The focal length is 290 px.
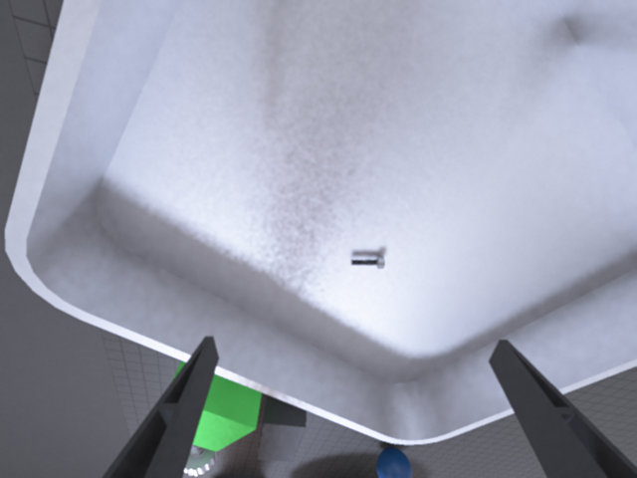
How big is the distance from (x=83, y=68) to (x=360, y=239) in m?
0.137

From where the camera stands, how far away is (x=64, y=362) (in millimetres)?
1312

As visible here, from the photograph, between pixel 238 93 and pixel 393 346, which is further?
pixel 393 346

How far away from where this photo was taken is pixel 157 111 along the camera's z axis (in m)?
0.130

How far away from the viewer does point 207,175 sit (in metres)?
0.148

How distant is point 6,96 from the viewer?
68.2 cm

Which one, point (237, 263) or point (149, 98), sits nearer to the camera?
point (149, 98)

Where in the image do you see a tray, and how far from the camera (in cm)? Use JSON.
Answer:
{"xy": [331, 166], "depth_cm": 14.5}

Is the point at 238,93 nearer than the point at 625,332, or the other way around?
the point at 238,93

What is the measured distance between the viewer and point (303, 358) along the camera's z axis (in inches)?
8.43

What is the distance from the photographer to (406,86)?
4.89 inches

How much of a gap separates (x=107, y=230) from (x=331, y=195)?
13.2 centimetres

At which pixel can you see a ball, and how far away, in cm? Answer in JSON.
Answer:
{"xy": [393, 464], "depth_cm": 32.1}

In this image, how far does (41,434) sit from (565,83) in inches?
107.48

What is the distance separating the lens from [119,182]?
150mm

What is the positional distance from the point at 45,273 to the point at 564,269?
287 mm

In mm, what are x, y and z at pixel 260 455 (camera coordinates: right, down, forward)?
(-58, 217, 286)

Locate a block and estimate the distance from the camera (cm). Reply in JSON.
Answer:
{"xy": [281, 430], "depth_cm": 25.4}

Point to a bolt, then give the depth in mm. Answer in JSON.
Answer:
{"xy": [370, 262], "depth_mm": 173}

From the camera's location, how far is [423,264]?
181 mm

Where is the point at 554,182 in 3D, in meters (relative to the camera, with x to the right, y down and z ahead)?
(0.123, -0.029, 0.149)
